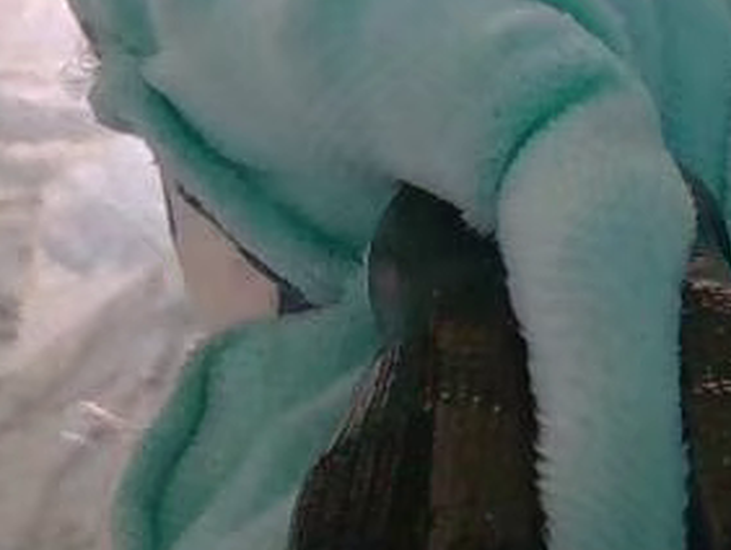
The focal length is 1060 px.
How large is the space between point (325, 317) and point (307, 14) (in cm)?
3.4

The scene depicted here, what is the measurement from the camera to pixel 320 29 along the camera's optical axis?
8.8 centimetres

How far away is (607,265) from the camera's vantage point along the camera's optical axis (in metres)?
0.064

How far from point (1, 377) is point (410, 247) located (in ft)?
3.876

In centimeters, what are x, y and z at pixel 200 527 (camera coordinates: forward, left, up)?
(10.8, 1.6, -2.5)

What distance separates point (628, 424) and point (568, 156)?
0.019 meters

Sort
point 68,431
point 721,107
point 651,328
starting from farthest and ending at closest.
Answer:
point 68,431
point 721,107
point 651,328

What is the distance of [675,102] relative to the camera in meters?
0.105

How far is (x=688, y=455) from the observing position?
6.1cm

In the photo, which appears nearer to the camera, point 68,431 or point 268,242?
point 268,242

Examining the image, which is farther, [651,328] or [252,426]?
[252,426]

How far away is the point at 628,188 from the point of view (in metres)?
0.067

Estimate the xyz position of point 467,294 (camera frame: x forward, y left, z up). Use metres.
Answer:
(0.069, -0.007, -0.001)

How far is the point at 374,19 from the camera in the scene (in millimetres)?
84

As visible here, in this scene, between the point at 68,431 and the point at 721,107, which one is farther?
the point at 68,431

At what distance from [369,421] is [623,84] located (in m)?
0.030

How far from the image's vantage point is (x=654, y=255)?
0.214 feet

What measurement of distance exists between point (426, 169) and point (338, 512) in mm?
27

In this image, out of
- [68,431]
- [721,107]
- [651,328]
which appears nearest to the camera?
[651,328]

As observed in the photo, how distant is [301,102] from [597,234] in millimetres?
35

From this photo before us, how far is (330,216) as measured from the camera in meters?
0.103

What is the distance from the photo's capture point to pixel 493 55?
74 millimetres

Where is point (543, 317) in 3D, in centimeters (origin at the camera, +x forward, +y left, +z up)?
(6.4, -1.1, -0.3)
